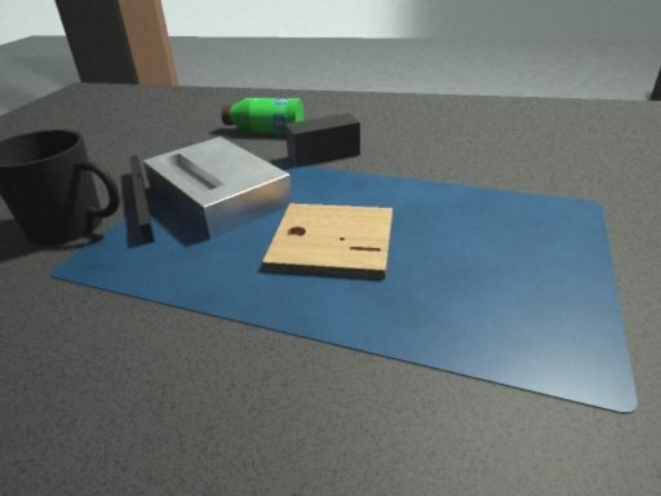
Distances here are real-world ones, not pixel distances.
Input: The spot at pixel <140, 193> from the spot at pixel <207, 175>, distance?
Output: around 8 cm
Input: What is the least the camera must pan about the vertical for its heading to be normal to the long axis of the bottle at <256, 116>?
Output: around 10°
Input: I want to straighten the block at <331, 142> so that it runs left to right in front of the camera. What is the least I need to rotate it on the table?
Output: around 21°
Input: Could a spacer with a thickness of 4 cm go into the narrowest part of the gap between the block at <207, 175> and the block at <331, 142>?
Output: yep
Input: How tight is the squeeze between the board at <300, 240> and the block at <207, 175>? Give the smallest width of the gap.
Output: around 1 cm
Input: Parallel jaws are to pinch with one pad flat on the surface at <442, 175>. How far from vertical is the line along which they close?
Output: around 1°
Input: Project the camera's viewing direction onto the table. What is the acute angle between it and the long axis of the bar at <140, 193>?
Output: around 20°
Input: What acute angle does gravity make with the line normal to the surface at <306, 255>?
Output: around 0°
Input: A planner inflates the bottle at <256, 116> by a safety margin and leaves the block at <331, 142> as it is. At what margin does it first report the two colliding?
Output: around 6 cm
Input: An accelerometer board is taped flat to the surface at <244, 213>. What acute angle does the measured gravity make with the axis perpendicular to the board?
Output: around 90°
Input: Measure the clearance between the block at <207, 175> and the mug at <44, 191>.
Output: around 6 cm
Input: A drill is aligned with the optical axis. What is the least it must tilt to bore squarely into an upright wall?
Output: around 34°
